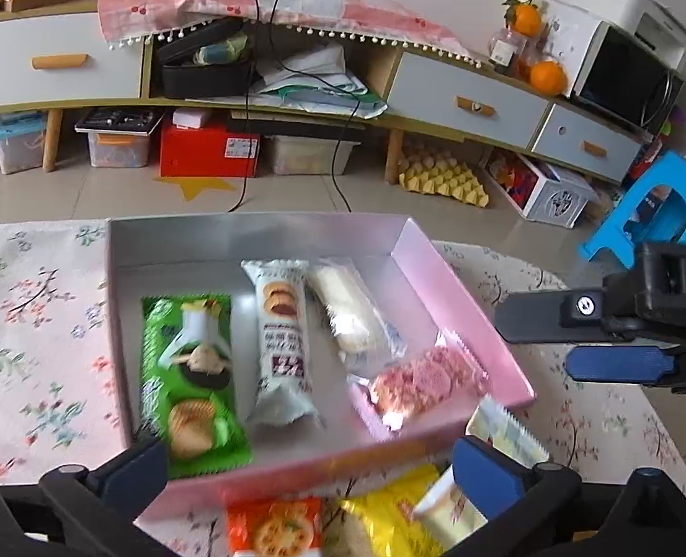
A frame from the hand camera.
The pink box at [461, 310] has a depth from the camera of 0.345 meters.
The yellow packet at [389, 526] has a depth from the camera of 0.211 meters.
The pale wafer pack at [351, 310] has a depth from the camera of 0.319 meters.
The white biscuit packet at [283, 346] has a depth from the camera of 0.265 meters.
The green packet at [190, 370] has a depth from the camera of 0.215 meters.
The low cabinet at [66, 59] has a depth from the camera of 0.732 meters.
Measured from the camera, the pale packet at [505, 433] is 0.250 meters away.
The range offset of the spot at [264, 139] beyond the orange cracker packet at [273, 531] is 0.887 meters.
